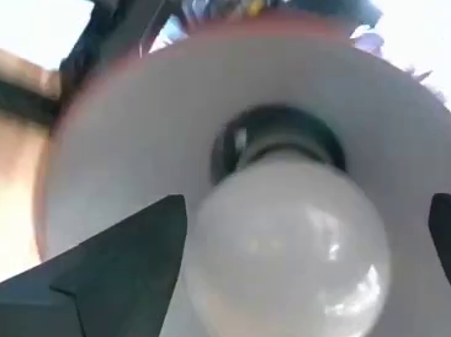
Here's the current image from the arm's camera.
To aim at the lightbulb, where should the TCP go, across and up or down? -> 0.009 m left, 0.017 m down
